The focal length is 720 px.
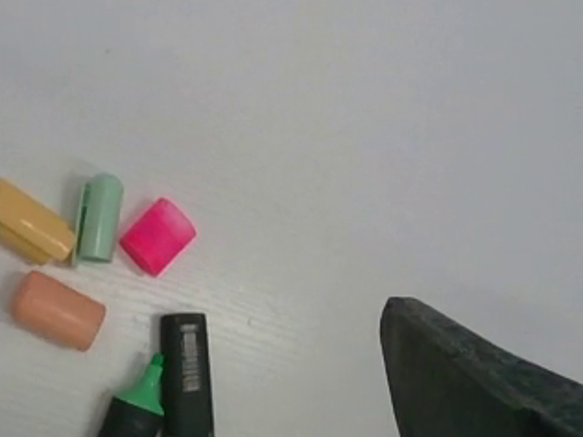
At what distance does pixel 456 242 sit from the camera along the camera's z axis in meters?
0.485

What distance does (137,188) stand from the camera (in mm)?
353

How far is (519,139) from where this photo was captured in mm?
532

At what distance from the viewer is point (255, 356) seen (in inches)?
15.19

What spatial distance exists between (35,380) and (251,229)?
13.8 cm

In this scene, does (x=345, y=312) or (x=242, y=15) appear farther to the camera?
(x=345, y=312)

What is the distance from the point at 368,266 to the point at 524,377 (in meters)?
0.337

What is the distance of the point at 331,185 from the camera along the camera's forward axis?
1.399 feet

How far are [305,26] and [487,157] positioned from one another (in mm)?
168

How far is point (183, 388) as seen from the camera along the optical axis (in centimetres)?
34.5

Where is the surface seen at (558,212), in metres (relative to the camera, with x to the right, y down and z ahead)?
(0.194, -0.004, 0.552)

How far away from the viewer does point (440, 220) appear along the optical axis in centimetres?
47.8

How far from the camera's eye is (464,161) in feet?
1.626

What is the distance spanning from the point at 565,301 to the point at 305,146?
25.3cm

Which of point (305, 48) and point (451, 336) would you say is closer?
point (451, 336)

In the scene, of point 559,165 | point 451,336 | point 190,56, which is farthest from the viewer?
point 559,165

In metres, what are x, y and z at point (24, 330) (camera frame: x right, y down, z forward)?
(-0.120, 0.051, 0.314)

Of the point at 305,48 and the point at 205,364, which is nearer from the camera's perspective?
the point at 205,364

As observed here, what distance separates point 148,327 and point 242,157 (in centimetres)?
10.5

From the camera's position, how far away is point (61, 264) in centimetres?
32.7

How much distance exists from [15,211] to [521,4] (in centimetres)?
40.6

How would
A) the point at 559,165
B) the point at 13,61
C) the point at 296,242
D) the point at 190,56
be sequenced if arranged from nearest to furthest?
the point at 13,61
the point at 190,56
the point at 296,242
the point at 559,165

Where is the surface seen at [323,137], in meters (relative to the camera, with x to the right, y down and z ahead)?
(0.018, -0.047, 0.427)
